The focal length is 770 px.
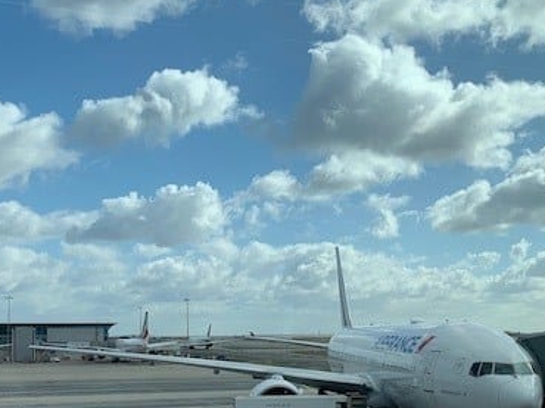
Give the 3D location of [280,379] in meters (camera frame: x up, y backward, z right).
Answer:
(-8.33, -35.76, 0.39)

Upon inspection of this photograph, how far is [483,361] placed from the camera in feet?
80.0

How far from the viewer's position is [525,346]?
28.0 meters

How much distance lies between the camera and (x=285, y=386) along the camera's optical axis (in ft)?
114

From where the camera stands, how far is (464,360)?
2530 cm

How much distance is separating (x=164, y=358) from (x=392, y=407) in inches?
619

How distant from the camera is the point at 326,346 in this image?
52.8 meters

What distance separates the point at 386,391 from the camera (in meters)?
33.0

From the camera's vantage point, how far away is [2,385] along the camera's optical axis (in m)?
78.5

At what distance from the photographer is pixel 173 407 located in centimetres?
5578

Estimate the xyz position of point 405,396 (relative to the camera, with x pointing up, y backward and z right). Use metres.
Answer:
(-7.85, -30.39, 5.42)

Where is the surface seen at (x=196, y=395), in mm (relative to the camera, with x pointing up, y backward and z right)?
(-16828, -66295, -6650)

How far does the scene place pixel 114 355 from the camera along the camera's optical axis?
42.2m
